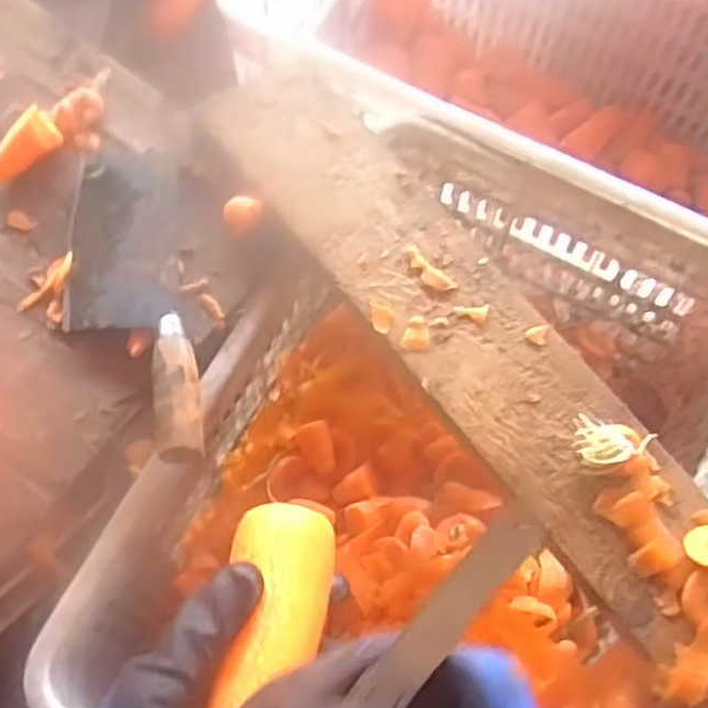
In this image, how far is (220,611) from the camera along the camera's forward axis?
29.8 centimetres

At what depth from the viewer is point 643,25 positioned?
91.3 cm

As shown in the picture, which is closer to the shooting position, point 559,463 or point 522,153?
point 559,463

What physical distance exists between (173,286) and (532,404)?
0.856 feet

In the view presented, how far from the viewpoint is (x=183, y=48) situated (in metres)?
1.103

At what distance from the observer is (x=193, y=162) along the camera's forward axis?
631 millimetres

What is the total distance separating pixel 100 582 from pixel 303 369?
26.1cm

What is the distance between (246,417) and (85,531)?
0.177 metres

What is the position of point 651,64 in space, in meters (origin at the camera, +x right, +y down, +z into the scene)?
(0.322, -0.304, 0.950)

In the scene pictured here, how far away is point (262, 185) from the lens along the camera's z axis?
599mm

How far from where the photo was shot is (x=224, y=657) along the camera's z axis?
29.2 cm

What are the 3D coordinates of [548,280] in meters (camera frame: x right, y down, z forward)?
(0.169, -0.059, 0.725)

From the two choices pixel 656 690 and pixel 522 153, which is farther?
pixel 522 153

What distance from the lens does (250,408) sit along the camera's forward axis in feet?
2.138

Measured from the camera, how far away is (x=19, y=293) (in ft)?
1.869

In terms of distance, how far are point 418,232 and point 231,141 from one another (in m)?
0.152

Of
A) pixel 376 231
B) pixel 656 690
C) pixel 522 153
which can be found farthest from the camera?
pixel 522 153

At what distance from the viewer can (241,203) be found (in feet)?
1.936

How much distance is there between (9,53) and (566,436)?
0.510m

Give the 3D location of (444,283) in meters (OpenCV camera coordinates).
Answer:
(0.062, -0.045, 0.575)

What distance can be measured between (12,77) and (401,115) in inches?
11.81

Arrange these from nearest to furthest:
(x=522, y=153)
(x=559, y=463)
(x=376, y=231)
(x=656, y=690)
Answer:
(x=656, y=690) → (x=559, y=463) → (x=376, y=231) → (x=522, y=153)

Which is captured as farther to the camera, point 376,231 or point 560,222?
point 560,222
